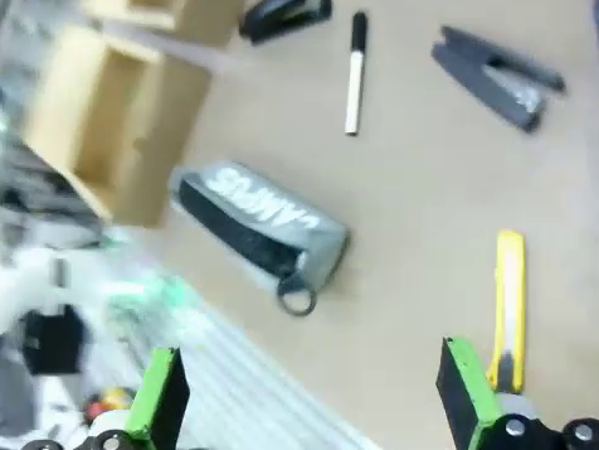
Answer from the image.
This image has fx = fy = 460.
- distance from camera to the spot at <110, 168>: 29.5 in
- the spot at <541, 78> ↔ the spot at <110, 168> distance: 26.6 in
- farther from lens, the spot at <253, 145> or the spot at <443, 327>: the spot at <253, 145>
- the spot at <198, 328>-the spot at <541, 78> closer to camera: the spot at <541, 78>
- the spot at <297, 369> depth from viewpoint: 19.1 in
